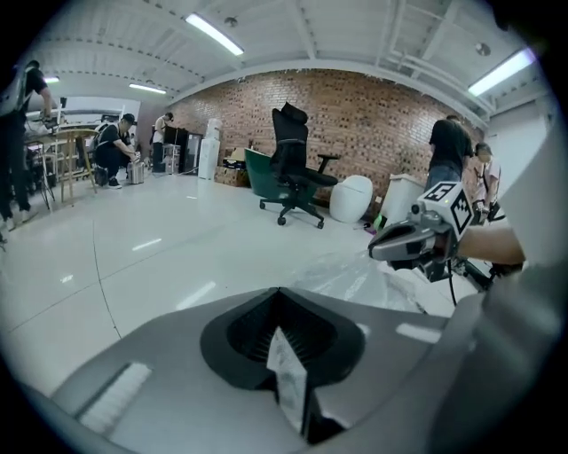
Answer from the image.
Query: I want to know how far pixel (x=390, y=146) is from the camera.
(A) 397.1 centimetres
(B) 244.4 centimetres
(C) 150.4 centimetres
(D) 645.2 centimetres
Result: (C)
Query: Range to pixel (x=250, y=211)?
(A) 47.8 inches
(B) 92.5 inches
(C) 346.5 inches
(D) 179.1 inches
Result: (A)
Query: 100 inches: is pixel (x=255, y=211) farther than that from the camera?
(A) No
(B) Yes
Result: (A)
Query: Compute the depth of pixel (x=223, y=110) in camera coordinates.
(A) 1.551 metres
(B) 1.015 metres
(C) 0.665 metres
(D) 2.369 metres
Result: (D)
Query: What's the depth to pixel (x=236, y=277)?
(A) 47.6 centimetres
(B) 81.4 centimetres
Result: (A)
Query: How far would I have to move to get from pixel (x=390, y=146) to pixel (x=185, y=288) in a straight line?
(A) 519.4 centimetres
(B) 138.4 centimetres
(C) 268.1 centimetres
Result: (C)
